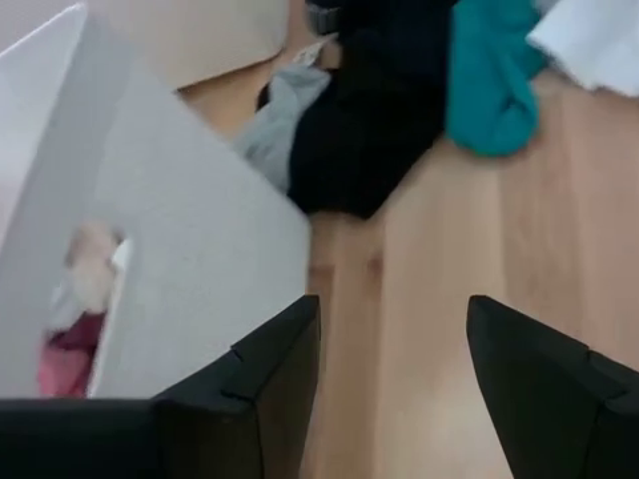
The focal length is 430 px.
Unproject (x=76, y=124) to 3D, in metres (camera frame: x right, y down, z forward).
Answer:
(-0.104, -0.049, 0.192)

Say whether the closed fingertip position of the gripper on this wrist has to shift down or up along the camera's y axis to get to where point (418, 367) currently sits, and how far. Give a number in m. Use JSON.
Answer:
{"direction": "down", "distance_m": 0.065}

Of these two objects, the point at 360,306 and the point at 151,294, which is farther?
the point at 360,306

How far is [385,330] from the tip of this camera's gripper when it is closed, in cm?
20.2

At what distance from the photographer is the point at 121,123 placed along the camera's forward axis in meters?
0.214

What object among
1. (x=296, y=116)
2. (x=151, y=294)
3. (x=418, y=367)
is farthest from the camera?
(x=296, y=116)

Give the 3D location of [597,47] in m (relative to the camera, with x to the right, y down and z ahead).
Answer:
(0.189, -0.131, 0.278)

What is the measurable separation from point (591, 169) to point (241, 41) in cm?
37.4

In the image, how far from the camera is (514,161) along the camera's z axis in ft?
0.967

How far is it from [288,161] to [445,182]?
0.127 meters

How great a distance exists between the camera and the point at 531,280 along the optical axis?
10.24 inches

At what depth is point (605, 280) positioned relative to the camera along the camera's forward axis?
237 millimetres

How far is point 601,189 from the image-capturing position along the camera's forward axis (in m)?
0.256

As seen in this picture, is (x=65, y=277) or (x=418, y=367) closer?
(x=65, y=277)

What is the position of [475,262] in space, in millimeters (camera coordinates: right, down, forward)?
(106, 16, 284)

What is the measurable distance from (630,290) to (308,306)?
220 mm

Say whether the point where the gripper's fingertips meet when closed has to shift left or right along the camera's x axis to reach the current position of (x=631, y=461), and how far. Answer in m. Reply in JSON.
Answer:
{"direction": "right", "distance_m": 0.018}

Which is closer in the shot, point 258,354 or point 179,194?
point 258,354

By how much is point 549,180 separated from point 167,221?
0.782 feet

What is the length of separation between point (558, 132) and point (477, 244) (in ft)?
0.313

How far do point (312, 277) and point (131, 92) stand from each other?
0.628 feet

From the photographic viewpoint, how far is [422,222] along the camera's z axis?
12.53 inches

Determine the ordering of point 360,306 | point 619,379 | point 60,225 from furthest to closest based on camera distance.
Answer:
point 360,306 → point 60,225 → point 619,379

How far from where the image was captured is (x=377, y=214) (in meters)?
0.343

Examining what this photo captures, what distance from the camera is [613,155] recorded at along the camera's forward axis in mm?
259

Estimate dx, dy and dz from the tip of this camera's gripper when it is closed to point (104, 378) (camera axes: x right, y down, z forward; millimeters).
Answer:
(-109, 39, 81)

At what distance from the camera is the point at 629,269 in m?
0.232
